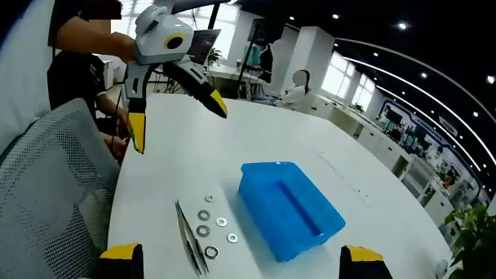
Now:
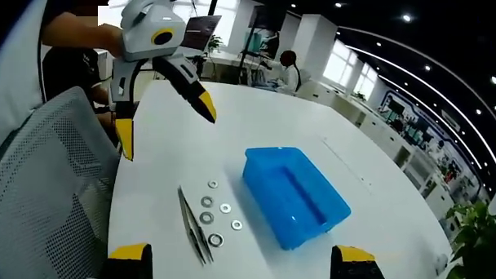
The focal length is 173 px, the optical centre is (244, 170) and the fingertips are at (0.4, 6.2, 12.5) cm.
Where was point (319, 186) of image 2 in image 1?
[314, 199]
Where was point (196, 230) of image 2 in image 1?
[193, 242]
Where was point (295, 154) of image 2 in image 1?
[291, 169]
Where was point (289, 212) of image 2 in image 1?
[284, 225]
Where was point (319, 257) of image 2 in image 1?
[314, 268]
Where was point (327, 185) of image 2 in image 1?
[322, 198]
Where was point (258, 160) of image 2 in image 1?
[254, 175]
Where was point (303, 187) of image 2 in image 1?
[298, 201]
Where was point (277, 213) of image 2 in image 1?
[272, 226]
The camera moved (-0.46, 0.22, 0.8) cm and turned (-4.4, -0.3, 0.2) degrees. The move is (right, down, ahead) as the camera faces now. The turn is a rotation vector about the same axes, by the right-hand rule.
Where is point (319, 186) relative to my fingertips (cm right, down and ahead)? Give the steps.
In image 1: (314, 199)
Lens distortion: small
Corrected for the turn = (314, 199) rotated by (4.4, 0.3, -0.2) degrees = (314, 185)
Shift in x = 314 - 319 = -5 px, too small to triangulate
Depth ≈ 28.6 cm
Right of the camera ≈ 13.4 cm
Down from the camera ≈ 2.9 cm
Offset = (right, down, depth) - fingertips = (13.4, 2.9, 28.6) - (0.4, 6.2, 12.5) = (13.0, -3.3, 16.1) cm
Would closing now pinch that exact spot? no
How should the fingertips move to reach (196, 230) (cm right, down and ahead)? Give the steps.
In image 1: (193, 242)
Lens distortion: small
Corrected for the turn = (193, 242) rotated by (4.4, 0.3, -0.2) degrees = (196, 227)
Shift in y = 227 - 230 = -3 px, too small to triangulate
Depth ≈ 20.7 cm
Right of the camera ≈ -6.1 cm
Down from the camera ≈ 7.8 cm
Offset = (right, down, depth) - fingertips = (-6.1, 7.8, 20.7) - (0.4, 6.2, 12.5) = (-6.5, 1.6, 8.2) cm
Would closing now pinch that exact spot? no
